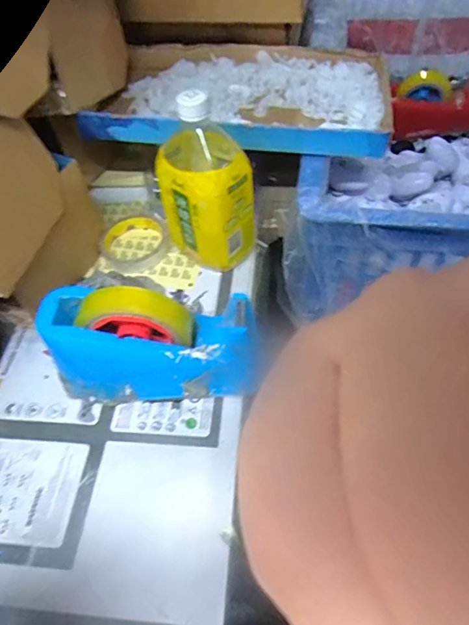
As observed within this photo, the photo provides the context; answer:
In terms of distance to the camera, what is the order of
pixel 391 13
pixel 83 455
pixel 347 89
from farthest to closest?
1. pixel 391 13
2. pixel 347 89
3. pixel 83 455

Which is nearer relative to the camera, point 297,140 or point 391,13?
point 297,140

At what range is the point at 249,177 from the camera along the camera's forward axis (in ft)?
1.491

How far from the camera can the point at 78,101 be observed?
0.495 m

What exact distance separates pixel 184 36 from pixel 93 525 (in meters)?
0.677

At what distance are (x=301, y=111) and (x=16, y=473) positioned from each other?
1.709 feet

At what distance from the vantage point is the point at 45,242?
45.7 cm

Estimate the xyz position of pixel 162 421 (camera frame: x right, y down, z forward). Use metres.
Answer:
(-0.071, 0.107, 0.423)

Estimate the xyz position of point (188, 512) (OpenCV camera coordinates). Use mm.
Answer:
(-40, 177, 380)

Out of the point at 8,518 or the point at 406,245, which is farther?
the point at 406,245

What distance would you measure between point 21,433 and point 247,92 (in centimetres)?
49.1

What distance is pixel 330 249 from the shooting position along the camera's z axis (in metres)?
0.481

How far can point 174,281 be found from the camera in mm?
534

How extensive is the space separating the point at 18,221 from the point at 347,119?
0.397 m

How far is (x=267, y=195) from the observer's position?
0.636 meters

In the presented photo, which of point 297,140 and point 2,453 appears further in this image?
point 297,140

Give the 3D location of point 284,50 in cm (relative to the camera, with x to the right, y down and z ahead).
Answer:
(6.9, -35.8, 58.7)

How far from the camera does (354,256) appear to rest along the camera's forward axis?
49.1 centimetres

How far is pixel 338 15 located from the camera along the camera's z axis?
73.6cm

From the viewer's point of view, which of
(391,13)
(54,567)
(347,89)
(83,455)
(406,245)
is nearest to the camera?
(54,567)

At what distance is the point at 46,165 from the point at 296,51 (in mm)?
371

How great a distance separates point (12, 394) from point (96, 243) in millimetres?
206

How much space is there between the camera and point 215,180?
42.9cm
